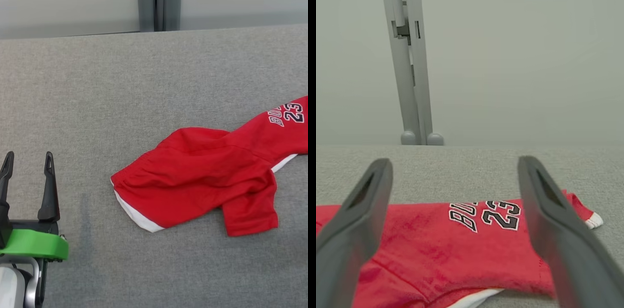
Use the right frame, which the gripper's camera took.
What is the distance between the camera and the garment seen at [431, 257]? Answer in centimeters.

23.5 cm

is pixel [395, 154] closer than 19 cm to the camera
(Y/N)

N

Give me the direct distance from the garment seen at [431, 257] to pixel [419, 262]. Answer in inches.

0.4 in

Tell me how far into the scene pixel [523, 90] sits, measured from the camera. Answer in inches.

27.5 in

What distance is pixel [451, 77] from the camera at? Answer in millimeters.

697 mm

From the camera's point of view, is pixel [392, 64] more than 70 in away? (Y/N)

N

